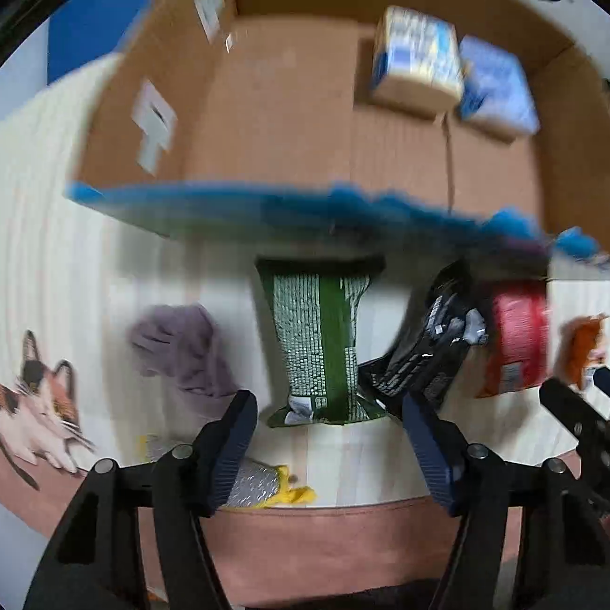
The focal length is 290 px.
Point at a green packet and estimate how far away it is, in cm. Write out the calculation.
Pixel: (313, 297)
Endpoints: (320, 260), (323, 422)
Size in pixels = √((323 - 320)² + (422 - 260)²) = 162 px
True size ≈ 10.3 cm
Depth = focal length × true size / size in pixels = 290 × 10.3 / 162 = 18.4 cm
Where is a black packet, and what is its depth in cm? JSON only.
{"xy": [425, 361], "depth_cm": 19.6}
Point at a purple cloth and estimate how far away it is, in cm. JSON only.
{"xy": [175, 341], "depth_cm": 16.8}
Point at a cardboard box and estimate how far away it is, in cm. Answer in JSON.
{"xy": [258, 92], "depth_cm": 17.2}
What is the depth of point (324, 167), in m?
0.187
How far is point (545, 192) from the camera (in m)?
0.203
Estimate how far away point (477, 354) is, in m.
0.227
